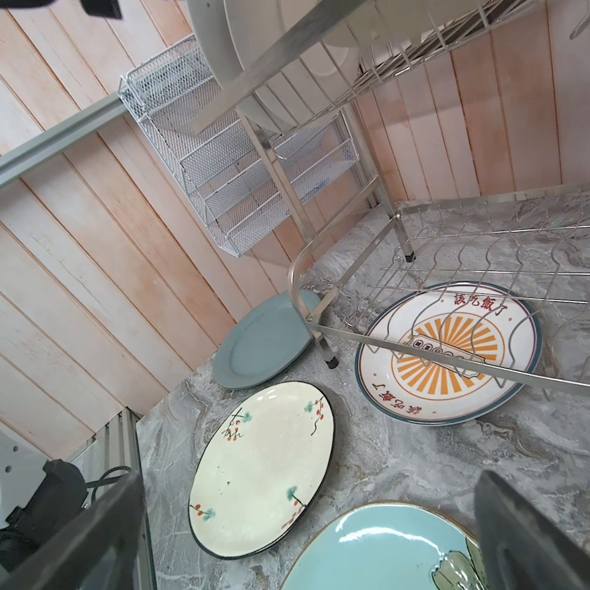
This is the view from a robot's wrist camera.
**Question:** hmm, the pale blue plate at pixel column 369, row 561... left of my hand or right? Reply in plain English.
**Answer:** Right, no doubt.

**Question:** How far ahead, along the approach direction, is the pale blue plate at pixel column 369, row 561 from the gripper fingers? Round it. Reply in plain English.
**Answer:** It's 10 cm.

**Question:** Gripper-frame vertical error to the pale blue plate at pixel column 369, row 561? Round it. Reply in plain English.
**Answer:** A correction of 22 cm down.

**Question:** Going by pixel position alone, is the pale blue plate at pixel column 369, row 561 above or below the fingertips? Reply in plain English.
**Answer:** The pale blue plate at pixel column 369, row 561 appears below the fingertips in the picture.

